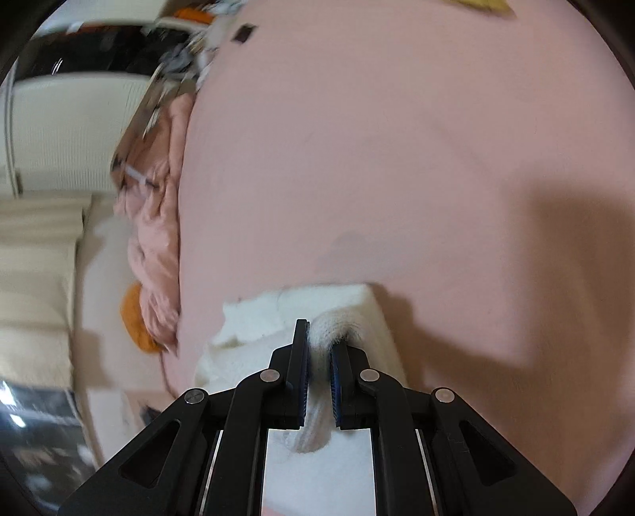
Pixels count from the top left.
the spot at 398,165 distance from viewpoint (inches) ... 4.8
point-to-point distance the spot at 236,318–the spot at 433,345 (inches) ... 8.2
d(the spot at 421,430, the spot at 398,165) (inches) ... 4.9
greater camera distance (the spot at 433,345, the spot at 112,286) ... spot at 112,286
